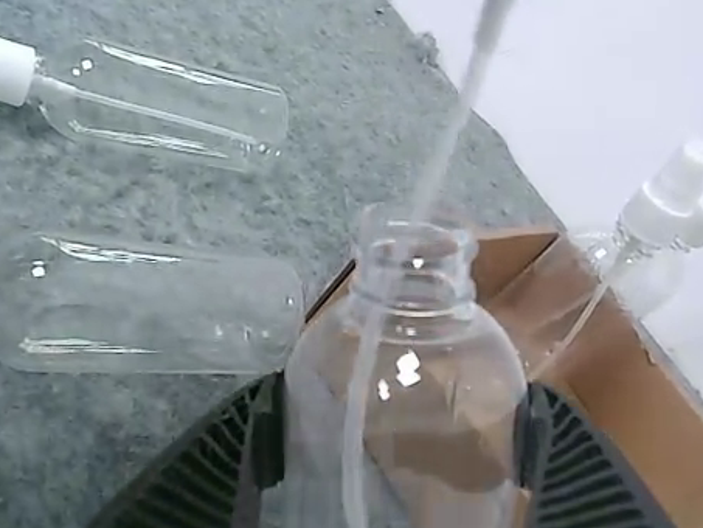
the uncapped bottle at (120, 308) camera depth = 254 mm
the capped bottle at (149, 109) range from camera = 336 mm
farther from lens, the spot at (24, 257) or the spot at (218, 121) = The spot at (218, 121)
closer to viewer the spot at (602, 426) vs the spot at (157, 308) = The spot at (157, 308)
